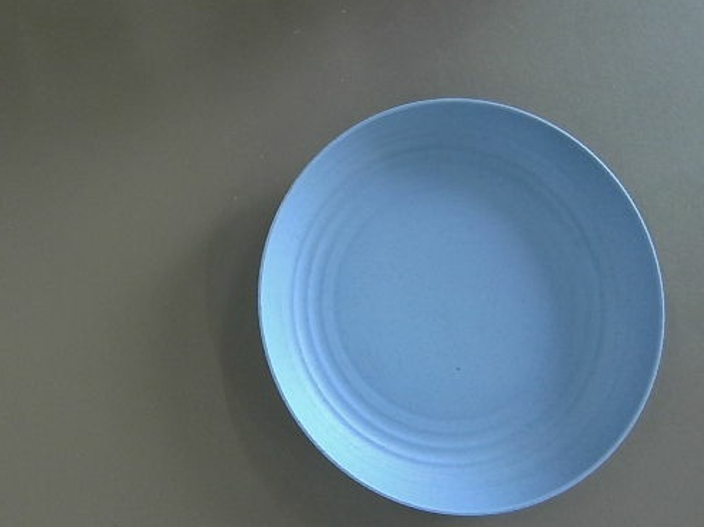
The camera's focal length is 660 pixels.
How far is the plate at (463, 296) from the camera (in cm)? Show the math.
Actual size ~ 22.5 cm
Edge pixels: (461, 100), (461, 513)
Apparent size = 513 - 100 = 413 px
Depth = focal length * actual size / apparent size = 660 * 22.5 / 413 = 36.0 cm
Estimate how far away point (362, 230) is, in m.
0.380
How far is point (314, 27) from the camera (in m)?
0.399
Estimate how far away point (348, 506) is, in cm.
36.8
